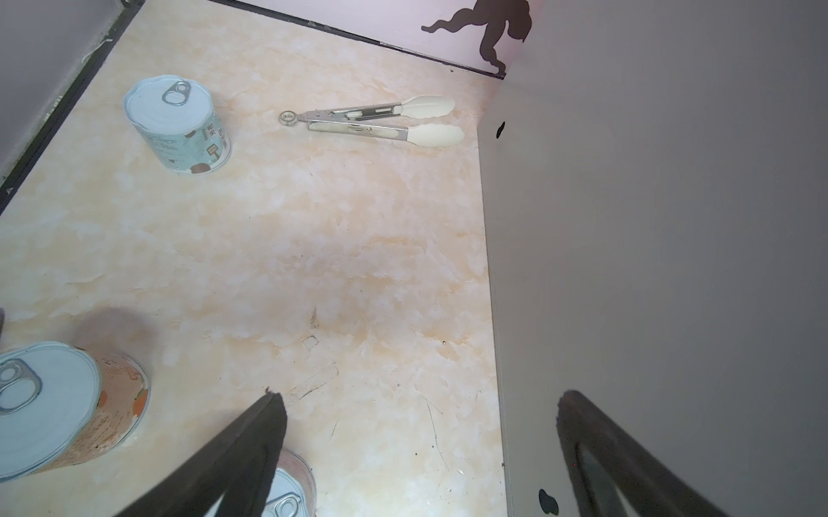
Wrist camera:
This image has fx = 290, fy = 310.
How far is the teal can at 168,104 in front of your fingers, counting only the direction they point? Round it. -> Roughly 10 in
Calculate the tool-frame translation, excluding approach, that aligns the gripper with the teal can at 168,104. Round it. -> 10 in left, 3 in up
